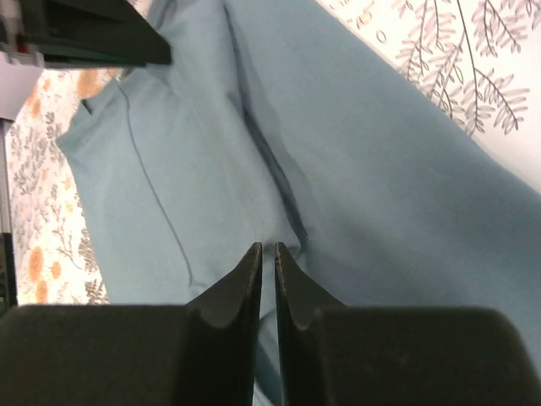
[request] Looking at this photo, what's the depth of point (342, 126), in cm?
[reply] Close to 17.9 cm.
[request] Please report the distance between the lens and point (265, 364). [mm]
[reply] Approximately 182 mm.
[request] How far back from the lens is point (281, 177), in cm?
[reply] I'd say 19.8 cm.
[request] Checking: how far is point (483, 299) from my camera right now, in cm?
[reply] It's about 13.2 cm away.
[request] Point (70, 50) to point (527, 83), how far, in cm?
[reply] roughly 22.8 cm
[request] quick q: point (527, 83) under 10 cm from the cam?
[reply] no
